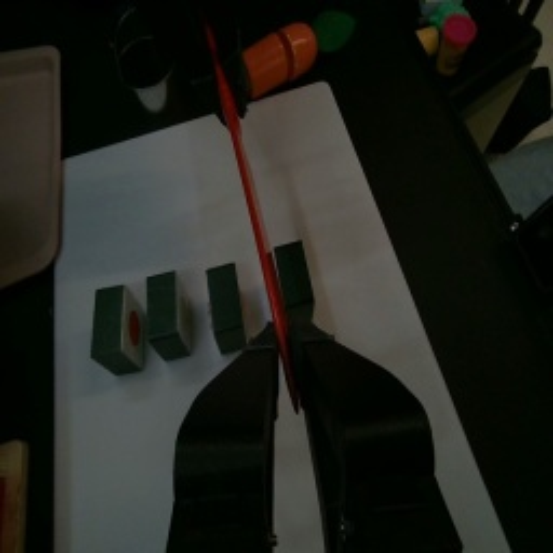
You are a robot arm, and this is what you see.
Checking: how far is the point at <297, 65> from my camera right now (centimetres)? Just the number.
32.9
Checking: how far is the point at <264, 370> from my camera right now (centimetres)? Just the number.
9.6
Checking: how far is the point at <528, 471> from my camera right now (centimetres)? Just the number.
21.6
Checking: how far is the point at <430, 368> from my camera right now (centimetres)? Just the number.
23.7
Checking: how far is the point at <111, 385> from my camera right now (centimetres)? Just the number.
24.2
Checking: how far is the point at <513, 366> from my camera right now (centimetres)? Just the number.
23.7
